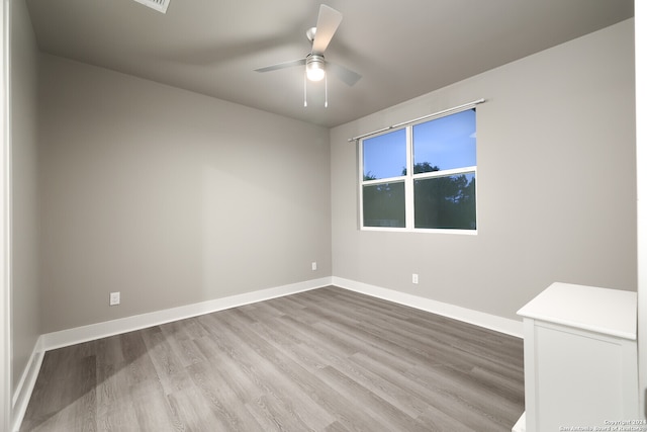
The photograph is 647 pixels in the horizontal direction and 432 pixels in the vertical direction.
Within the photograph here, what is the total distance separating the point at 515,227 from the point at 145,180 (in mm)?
3790

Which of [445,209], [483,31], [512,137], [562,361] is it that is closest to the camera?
[562,361]

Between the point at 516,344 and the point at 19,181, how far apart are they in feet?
12.9

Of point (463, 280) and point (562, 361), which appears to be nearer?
point (562, 361)

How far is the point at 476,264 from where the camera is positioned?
9.70 ft

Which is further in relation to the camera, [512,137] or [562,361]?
[512,137]

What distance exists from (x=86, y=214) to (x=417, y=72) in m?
3.54

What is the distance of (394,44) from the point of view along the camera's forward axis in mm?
2395

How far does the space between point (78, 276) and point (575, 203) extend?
4473 mm

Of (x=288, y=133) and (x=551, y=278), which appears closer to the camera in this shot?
(x=551, y=278)

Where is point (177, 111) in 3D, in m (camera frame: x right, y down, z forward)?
(-1.67, -1.19, 3.20)

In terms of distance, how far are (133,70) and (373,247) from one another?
346 centimetres

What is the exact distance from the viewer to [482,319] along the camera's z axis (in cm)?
289

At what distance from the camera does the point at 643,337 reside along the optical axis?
881 mm

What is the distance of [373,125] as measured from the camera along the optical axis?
4.04 metres

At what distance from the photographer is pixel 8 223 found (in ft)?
4.70

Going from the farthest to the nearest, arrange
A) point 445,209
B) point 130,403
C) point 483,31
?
point 445,209 → point 483,31 → point 130,403

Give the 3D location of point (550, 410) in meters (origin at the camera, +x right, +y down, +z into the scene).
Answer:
(1.03, 0.88, 1.27)

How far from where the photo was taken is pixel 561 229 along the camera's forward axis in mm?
2436

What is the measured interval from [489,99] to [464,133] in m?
0.39

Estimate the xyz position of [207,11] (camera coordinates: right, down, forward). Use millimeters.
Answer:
(-830, -1464, 2008)

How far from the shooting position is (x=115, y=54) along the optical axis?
251 cm

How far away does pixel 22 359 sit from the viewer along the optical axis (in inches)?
69.9
